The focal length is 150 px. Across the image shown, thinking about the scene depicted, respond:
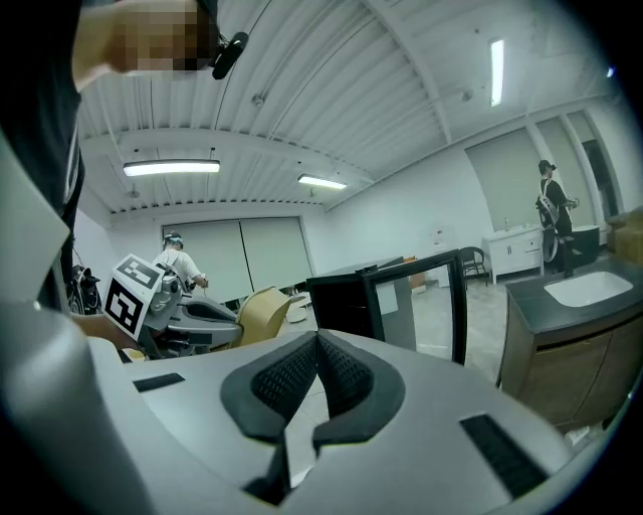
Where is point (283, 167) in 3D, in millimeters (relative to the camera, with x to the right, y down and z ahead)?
(-690, -1655, 2583)

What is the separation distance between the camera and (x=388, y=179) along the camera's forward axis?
3.366 m

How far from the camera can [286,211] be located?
4162mm

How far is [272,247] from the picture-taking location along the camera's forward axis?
12.954 feet

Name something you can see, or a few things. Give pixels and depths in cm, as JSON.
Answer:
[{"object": "fridge door", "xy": [417, 297], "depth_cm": 48.1}, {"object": "container", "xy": [259, 310], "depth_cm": 20.9}]

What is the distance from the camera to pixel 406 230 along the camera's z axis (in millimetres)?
3201

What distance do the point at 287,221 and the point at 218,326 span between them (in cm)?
434.9

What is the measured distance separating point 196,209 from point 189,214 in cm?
19.3

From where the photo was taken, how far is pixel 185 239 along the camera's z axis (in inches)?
107.65

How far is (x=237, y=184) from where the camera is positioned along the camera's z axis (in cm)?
267.3

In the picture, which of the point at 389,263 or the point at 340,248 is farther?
the point at 340,248

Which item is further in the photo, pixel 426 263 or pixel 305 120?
pixel 305 120

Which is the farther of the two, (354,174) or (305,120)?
(354,174)

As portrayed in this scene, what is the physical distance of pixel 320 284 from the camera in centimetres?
73.2

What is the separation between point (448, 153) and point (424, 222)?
1605 mm

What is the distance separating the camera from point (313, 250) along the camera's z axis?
14.777 ft

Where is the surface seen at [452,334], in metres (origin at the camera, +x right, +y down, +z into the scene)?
(0.528, 0.315, 0.455)

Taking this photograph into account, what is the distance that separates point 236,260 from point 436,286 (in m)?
3.807
